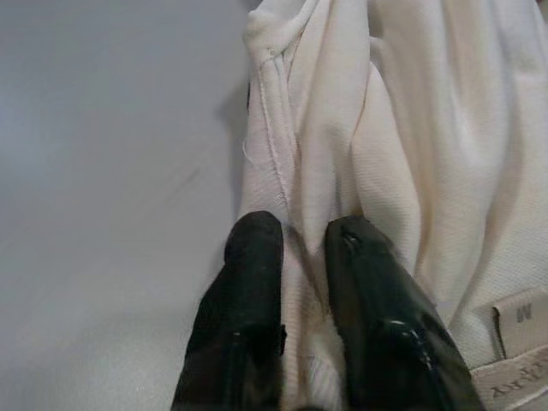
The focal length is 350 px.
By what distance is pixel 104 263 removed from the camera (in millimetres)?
124

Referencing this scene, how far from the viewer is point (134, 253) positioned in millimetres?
124

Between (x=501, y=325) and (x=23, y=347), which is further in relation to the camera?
(x=23, y=347)

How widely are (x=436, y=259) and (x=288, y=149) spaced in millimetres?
52

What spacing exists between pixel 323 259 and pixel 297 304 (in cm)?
1.3

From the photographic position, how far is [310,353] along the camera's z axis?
3.10 inches

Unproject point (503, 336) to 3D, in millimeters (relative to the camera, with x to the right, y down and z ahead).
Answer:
(57, 33, 86)

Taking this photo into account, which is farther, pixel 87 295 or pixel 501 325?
pixel 87 295

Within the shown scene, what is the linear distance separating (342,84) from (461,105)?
3.7 centimetres

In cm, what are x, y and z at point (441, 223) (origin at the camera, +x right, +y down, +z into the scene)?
(4.4, 0.4, 9.2)

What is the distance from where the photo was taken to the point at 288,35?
0.113 m

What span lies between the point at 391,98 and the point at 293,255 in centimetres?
6.2

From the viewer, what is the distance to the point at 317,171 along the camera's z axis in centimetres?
9.9

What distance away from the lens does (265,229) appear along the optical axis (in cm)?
8.5

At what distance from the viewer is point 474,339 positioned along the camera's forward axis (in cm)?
8.8

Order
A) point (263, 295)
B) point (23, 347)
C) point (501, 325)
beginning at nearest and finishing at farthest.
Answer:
point (263, 295) → point (501, 325) → point (23, 347)

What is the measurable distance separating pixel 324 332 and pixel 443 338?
1.11 inches

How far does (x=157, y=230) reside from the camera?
12.8cm

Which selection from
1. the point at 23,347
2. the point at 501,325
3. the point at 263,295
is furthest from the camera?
the point at 23,347

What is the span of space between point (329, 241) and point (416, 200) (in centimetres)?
2.8

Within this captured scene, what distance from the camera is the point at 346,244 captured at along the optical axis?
0.078 meters

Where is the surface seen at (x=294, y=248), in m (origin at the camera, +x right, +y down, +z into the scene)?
(0.005, 0.011, 0.093)

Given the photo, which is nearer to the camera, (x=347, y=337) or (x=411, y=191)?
(x=347, y=337)
